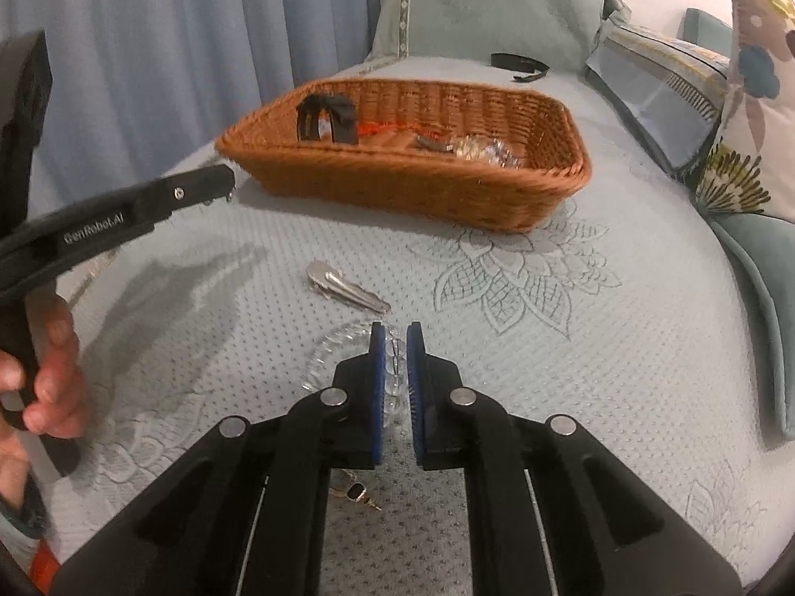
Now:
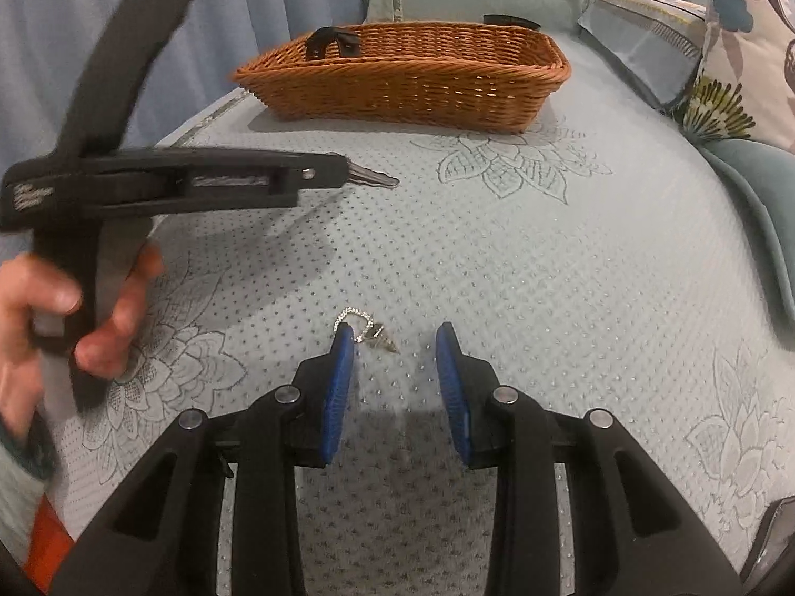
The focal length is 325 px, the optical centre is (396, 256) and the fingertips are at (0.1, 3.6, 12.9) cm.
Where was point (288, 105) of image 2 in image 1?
[275, 181]
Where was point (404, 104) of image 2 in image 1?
[402, 197]
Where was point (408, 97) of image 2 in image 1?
[405, 191]
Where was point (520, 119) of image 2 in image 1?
[529, 222]
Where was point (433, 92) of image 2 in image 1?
[433, 190]
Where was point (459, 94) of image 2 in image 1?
[462, 195]
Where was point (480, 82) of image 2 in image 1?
[487, 189]
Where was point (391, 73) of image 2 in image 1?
[387, 171]
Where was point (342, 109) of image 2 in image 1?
[333, 193]
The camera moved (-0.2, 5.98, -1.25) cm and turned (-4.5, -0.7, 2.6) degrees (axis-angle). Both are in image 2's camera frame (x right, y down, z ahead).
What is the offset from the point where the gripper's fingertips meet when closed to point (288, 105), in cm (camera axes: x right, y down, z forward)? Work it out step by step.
In image 1: (275, 181)
Lens distortion: too large to triangulate
Estimated depth ≈ 26.0 cm
Right of the camera ≈ -9.8 cm
Down from the camera ≈ -13.7 cm
Offset = (right, down, depth) - fingertips = (-9.8, -13.7, 26.0) - (0.1, 3.6, 12.9) = (-9.9, -17.3, 13.1) cm
Is that point where the fingertips would close? no
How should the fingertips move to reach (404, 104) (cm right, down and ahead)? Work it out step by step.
In image 1: (402, 197)
Lens distortion: too large to triangulate
Estimated depth ≈ 23.1 cm
Right of the camera ≈ 0.6 cm
Down from the camera ≈ -11.7 cm
Offset = (right, down, depth) - fingertips = (0.6, -11.7, 23.1) - (0.1, 3.6, 12.9) = (0.5, -15.3, 10.2) cm
Is that point where the fingertips would close? no
